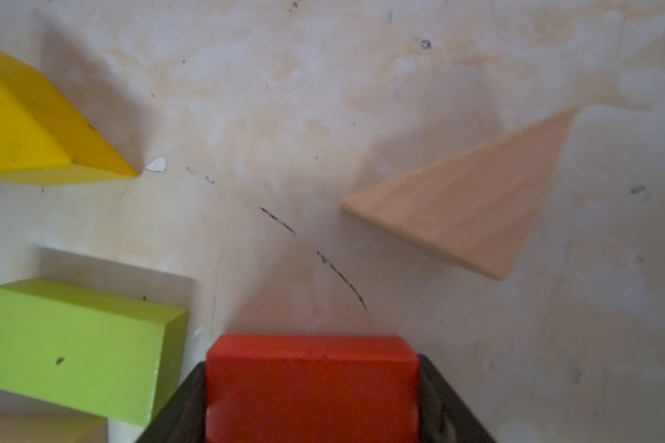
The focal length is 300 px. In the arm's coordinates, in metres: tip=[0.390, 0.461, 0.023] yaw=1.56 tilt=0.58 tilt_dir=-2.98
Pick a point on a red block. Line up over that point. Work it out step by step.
Red block: pixel (310, 394)
Where the gripper would land: (302, 382)
Offset right in the image ≈ 0.003 m
Offset up in the image ≈ 0.002 m
Image right, in the arm's axes = (cos(yaw), sin(yaw)) = (cos(1.56), sin(1.56)) = (0.011, 1.000)
Image up, in the arm's axes = (-sin(yaw), cos(yaw)) = (-1.000, 0.011)
Move = offset right × image right + offset up × image up = 0.003 × (0.011, 1.000) + 0.002 × (-1.000, 0.011) = (-0.002, 0.003) m
Goal = tip + move = (0.390, 0.461) + (-0.002, 0.003) = (0.388, 0.464) m
Length of the move = √((-0.002)² + 0.003²) = 0.004 m
Lined up before the move (within 0.02 m)? 0.004 < 0.02, so yes
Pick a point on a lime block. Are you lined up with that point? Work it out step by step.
Lime block: pixel (76, 352)
Where the gripper would land: (302, 382)
Offset right in the image ≈ -0.069 m
Offset up in the image ≈ 0.008 m
Image right, in the arm's axes = (cos(yaw), sin(yaw)) = (cos(1.56), sin(1.56)) = (0.011, 1.000)
Image up, in the arm's axes = (-sin(yaw), cos(yaw)) = (-1.000, 0.011)
Move = offset right × image right + offset up × image up = -0.069 × (0.011, 1.000) + 0.008 × (-1.000, 0.011) = (-0.009, -0.069) m
Goal = tip + move = (0.390, 0.461) + (-0.009, -0.069) = (0.381, 0.392) m
Length of the move = √((-0.009)² + (-0.069)²) = 0.070 m
Lined up (within 0.02 m)? 0.070 ≥ 0.02, so no
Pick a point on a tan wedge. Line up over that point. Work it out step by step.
Tan wedge: pixel (461, 206)
Where the gripper would land: (302, 382)
Offset right in the image ≈ 0.038 m
Offset up in the image ≈ 0.048 m
Image right, in the arm's axes = (cos(yaw), sin(yaw)) = (cos(1.56), sin(1.56)) = (0.011, 1.000)
Image up, in the arm's axes = (-sin(yaw), cos(yaw)) = (-1.000, 0.011)
Move = offset right × image right + offset up × image up = 0.038 × (0.011, 1.000) + 0.048 × (-1.000, 0.011) = (-0.048, 0.039) m
Goal = tip + move = (0.390, 0.461) + (-0.048, 0.039) = (0.342, 0.500) m
Length of the move = √((-0.048)² + 0.039²) = 0.062 m
Lined up before the move (within 0.02 m)? 0.062 ≥ 0.02, so no
